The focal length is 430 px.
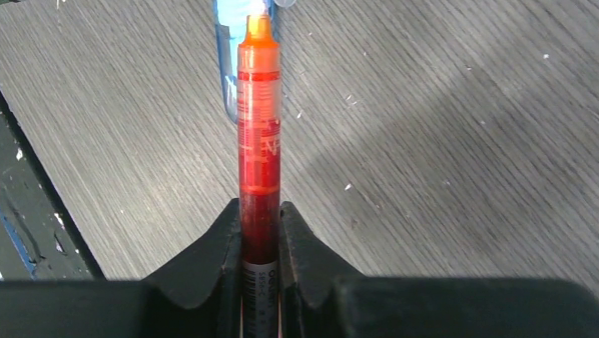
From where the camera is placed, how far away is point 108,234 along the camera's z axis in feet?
0.825

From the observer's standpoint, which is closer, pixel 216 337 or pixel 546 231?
pixel 216 337

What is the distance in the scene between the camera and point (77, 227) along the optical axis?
26.6cm

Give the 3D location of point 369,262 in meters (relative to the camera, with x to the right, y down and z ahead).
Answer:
(0.027, 0.037, 0.173)

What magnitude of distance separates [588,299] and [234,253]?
7.3 centimetres

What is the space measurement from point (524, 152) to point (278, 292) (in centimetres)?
8.9

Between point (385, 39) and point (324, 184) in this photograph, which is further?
point (324, 184)

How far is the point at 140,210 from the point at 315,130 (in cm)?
11.8

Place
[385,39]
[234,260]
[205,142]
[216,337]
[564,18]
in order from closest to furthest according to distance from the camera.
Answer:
[216,337] < [234,260] < [564,18] < [385,39] < [205,142]

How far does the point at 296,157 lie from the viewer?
0.179 meters

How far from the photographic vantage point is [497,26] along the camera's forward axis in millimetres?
136

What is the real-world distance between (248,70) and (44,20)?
0.713ft

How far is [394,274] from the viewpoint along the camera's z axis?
0.554ft

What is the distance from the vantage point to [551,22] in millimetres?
129

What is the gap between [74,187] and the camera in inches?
10.21

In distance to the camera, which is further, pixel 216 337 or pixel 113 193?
pixel 113 193

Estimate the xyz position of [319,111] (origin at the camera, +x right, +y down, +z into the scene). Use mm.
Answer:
(7, -23, 170)

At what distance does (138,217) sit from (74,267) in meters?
0.080

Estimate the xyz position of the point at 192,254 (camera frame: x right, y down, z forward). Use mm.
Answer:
(-24, 19, 95)

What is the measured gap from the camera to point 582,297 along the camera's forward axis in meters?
0.035

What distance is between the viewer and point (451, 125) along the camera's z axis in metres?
0.148

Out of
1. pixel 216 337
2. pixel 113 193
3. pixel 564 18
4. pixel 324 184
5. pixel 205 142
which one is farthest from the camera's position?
pixel 113 193

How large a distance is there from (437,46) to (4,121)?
0.942ft
